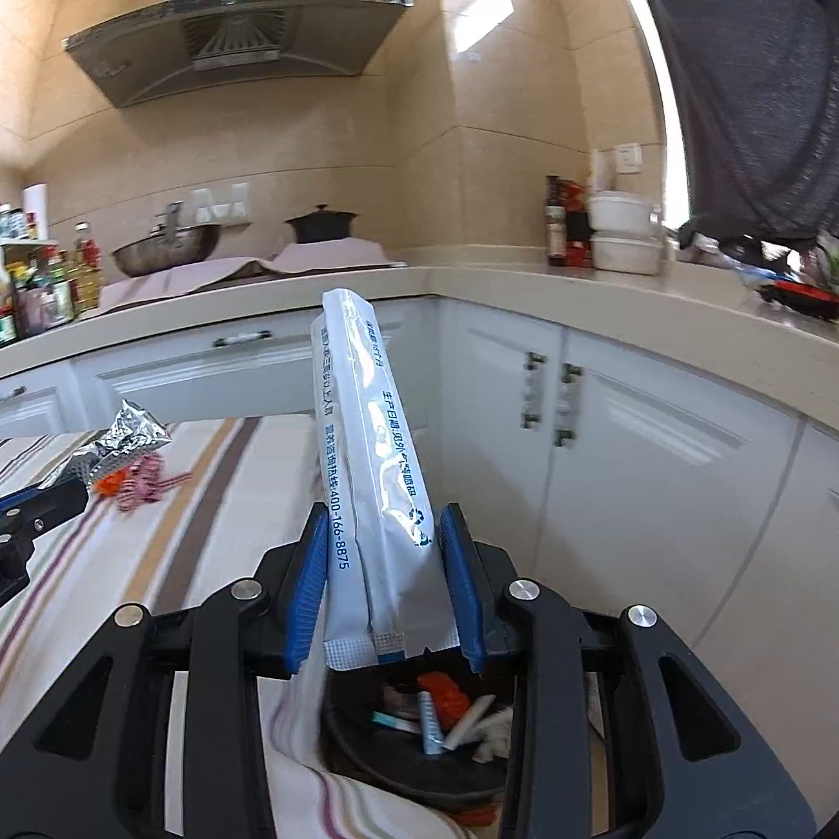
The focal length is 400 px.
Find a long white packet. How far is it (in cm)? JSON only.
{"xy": [406, 586], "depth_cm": 10.5}
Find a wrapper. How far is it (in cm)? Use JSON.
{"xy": [133, 435], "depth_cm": 17.7}
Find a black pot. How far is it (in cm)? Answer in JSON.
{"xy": [323, 225], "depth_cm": 94.9}
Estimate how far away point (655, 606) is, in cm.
37.8
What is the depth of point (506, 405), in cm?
66.7
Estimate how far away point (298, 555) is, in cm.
9.1
